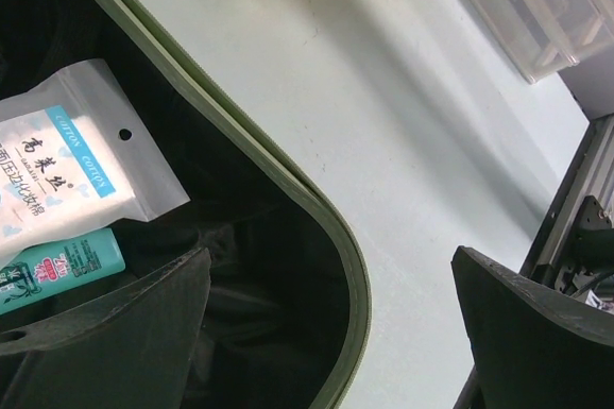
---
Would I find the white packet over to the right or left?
Left.
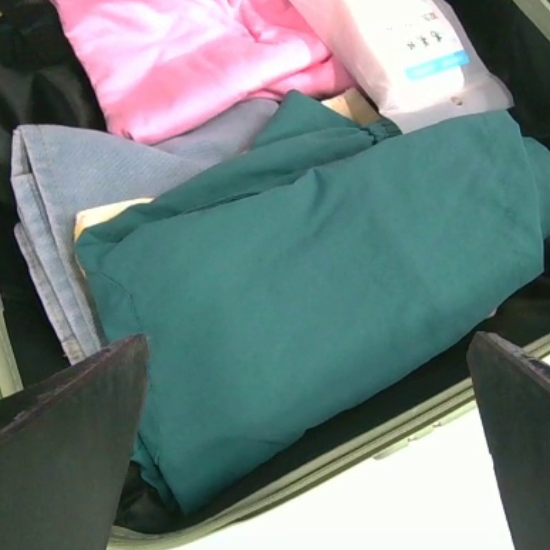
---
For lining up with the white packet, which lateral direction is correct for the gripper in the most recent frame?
Right.
